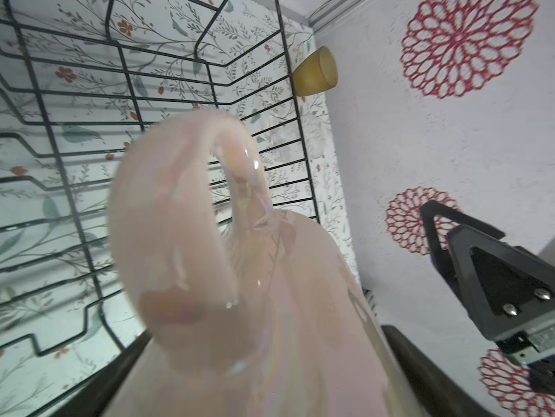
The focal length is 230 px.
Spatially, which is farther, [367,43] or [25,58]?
[367,43]

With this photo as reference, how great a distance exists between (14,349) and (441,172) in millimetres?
726

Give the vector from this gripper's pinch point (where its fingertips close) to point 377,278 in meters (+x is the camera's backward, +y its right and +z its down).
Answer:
(-0.628, 0.307, 0.150)

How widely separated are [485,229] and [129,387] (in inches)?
11.63

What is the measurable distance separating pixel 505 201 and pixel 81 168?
72.1 centimetres

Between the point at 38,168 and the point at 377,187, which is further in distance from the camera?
the point at 377,187

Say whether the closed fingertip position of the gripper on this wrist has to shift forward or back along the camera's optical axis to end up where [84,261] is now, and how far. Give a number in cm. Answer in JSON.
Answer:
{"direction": "forward", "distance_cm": 13.3}

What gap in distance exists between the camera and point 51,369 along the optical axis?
8.08 inches

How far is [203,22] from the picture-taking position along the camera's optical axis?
1.143ft

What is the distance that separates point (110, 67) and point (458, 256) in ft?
1.244

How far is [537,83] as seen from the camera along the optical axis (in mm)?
427

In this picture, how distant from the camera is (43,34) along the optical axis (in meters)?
0.215

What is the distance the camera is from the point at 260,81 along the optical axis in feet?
1.418

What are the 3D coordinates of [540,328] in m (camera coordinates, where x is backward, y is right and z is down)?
(-0.171, 0.188, 0.080)

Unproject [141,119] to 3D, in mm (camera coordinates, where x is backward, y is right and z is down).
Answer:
(-275, -163, -100)

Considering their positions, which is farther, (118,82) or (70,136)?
(118,82)

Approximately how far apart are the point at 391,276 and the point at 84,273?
0.710m

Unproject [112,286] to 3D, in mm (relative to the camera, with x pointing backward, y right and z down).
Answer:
(-243, -174, 76)

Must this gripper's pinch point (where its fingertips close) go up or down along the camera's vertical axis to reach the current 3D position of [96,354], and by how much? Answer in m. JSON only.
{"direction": "down", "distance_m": 0.086}

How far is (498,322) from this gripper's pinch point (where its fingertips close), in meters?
0.187

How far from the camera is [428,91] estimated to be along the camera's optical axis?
1.730ft

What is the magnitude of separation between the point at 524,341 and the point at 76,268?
1.252 feet

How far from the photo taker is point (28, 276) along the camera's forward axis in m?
0.198

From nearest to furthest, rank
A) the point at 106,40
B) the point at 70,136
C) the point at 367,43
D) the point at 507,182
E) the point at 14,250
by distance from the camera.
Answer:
the point at 14,250 < the point at 70,136 < the point at 106,40 < the point at 507,182 < the point at 367,43

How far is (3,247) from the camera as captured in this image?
0.619 feet

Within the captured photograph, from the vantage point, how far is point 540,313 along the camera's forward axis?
0.166 m

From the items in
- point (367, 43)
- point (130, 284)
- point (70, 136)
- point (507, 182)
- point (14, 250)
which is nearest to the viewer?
point (130, 284)
